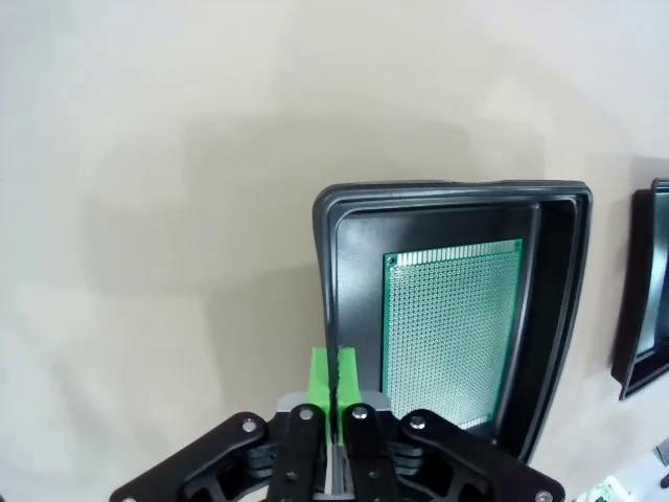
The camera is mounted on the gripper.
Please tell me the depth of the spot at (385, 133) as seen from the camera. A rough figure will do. 19cm
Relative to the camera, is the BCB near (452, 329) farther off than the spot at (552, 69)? No
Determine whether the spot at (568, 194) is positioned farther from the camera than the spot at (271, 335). No
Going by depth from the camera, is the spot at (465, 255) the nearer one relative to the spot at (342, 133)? Yes
